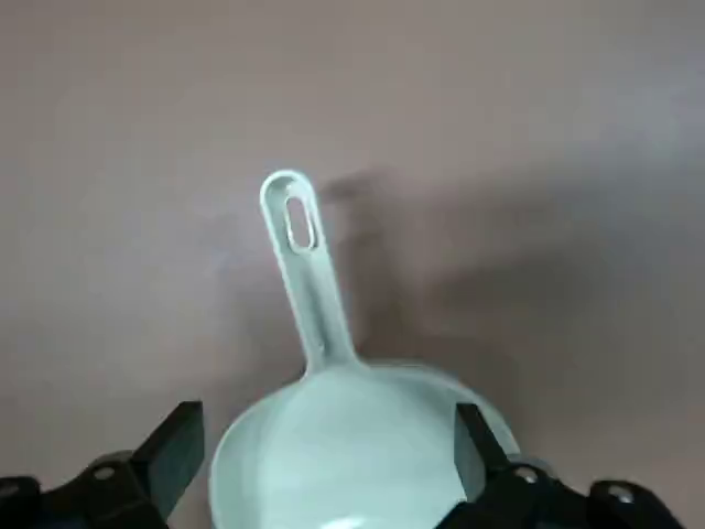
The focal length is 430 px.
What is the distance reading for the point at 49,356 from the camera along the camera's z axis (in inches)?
12.98

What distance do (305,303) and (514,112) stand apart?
19.9 centimetres

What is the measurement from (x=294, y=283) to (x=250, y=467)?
0.131m

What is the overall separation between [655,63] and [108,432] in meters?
0.485

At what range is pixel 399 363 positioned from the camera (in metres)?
0.317

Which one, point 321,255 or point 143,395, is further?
point 143,395

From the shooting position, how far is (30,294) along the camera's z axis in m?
0.326

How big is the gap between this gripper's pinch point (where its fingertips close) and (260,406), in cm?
15.1

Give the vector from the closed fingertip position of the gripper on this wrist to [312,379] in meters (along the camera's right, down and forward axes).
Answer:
(-0.021, 0.025, 0.142)

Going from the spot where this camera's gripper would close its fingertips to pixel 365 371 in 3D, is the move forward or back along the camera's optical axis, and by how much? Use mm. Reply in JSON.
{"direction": "forward", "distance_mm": 137}

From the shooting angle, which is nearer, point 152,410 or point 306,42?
point 306,42

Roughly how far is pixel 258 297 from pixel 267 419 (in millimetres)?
87

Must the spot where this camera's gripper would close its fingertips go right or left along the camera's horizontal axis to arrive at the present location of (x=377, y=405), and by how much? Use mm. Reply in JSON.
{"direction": "right", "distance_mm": 24}

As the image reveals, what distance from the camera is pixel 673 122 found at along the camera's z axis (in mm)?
295

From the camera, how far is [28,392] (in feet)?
1.092

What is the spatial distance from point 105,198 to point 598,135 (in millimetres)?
361

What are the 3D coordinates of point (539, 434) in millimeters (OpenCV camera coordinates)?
(137, 122, 315)

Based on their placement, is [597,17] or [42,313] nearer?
[597,17]

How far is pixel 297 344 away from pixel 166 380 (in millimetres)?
106

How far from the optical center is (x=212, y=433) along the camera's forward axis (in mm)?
329

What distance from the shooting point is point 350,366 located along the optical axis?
295 millimetres

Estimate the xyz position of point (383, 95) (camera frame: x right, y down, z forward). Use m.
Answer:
(0.021, -0.125, 0.303)

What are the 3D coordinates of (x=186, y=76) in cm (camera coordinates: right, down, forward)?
(-12.2, -14.1, 30.9)

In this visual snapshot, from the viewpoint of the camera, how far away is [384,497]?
0.306m

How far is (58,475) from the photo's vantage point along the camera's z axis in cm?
33.7
